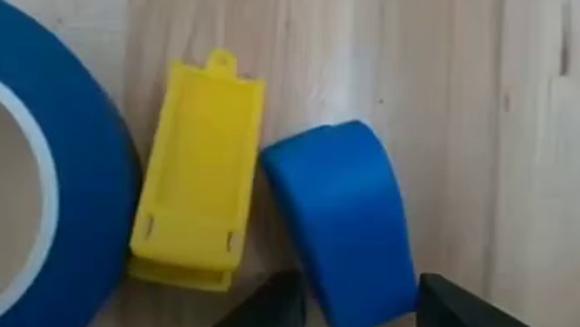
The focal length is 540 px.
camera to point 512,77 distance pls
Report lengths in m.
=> About 0.111 metres
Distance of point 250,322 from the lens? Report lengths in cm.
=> About 7.9 centimetres
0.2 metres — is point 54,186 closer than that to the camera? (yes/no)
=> Yes
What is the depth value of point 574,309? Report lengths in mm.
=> About 113 millimetres
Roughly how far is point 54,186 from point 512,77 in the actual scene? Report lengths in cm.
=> About 8.8 centimetres
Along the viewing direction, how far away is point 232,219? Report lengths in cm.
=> About 7.4 centimetres
